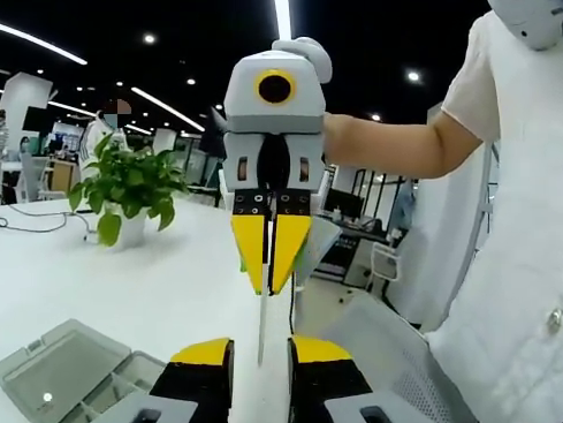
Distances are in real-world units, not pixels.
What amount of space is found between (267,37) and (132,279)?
10.993ft

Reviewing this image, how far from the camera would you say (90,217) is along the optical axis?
2.385 ft

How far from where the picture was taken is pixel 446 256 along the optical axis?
175.6 centimetres

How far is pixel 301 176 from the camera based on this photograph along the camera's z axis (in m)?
0.169

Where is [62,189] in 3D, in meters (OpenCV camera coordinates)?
(-3.897, -0.508, 3.038)

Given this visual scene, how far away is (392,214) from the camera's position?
2.805 metres

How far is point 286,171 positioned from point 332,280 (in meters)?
3.013

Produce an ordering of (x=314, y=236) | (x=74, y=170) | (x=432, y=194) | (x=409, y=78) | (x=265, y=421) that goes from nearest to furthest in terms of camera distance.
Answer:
(x=265, y=421), (x=314, y=236), (x=432, y=194), (x=409, y=78), (x=74, y=170)

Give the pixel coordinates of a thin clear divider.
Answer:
(260, 314)

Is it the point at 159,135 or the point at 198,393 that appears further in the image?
the point at 159,135

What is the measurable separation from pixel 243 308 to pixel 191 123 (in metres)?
5.384

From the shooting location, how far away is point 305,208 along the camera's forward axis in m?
0.152

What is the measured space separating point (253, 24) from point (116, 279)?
3.255m

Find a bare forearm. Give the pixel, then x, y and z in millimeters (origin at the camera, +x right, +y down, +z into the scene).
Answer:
[390,146], at (150, -89, 300)

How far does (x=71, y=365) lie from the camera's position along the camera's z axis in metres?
0.151

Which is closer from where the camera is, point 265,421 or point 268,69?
point 268,69

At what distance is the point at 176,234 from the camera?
879 mm

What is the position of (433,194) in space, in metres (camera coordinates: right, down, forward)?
(1.639, -0.216, 2.243)

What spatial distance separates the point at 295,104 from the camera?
0.555 ft
